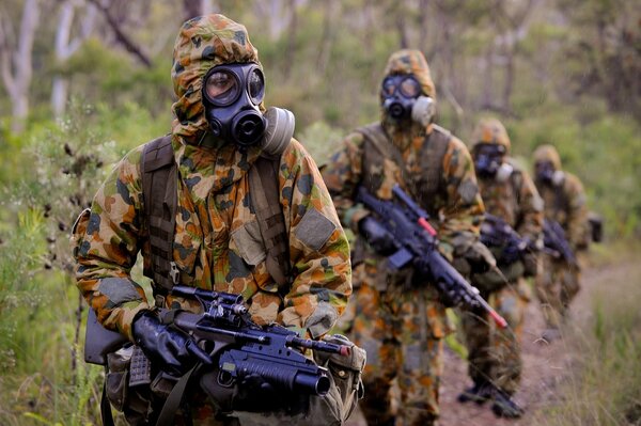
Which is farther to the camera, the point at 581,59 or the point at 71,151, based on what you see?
the point at 581,59

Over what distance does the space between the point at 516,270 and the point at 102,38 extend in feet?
82.9

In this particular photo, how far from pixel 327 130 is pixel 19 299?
14.0 ft

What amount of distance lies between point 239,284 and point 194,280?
0.66 ft

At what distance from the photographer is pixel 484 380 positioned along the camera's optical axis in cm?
704

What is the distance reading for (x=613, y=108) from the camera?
96.6 feet

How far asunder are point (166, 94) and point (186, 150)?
14275mm

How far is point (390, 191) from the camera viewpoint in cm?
543

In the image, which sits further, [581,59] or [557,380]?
[581,59]

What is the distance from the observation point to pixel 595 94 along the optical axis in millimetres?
32812

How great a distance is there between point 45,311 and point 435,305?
2534 mm

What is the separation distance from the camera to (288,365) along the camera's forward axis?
9.18 ft

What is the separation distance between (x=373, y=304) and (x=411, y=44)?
24376mm

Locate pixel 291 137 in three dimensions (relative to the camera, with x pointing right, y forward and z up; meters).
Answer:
(-0.12, 3.24, 0.31)

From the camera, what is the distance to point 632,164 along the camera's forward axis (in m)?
22.0

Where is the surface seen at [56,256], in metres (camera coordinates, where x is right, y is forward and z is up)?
(-1.58, 4.77, -0.26)

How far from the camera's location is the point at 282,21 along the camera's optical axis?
36.1 metres

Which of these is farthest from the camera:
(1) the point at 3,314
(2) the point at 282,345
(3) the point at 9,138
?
(3) the point at 9,138

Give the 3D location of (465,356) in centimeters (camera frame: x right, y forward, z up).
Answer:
(151, 837, -149)

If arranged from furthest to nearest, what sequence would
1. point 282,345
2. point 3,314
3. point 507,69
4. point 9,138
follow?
point 507,69 > point 9,138 > point 3,314 > point 282,345

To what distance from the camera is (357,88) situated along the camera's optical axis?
2388 cm

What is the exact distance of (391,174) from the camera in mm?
5422

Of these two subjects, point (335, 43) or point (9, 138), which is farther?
point (335, 43)
